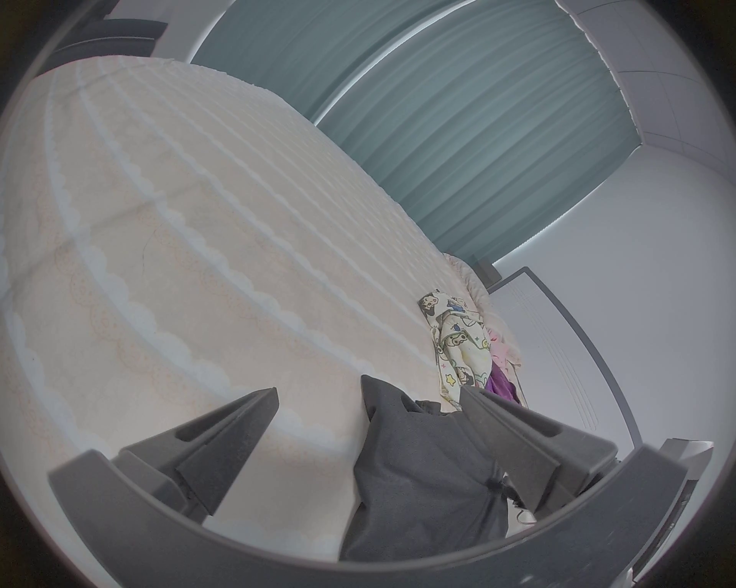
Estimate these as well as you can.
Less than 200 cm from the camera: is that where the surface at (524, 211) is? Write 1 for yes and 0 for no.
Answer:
1
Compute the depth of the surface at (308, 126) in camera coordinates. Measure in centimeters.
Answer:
74.5 cm from the camera.
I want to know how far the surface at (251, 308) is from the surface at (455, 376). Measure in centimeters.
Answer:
31.6 cm or so.
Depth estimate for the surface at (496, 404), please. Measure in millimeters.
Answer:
Roughly 67 mm from the viewpoint.
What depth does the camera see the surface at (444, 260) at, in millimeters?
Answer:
Looks like 1086 mm.
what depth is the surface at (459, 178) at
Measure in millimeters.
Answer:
Around 1216 mm.
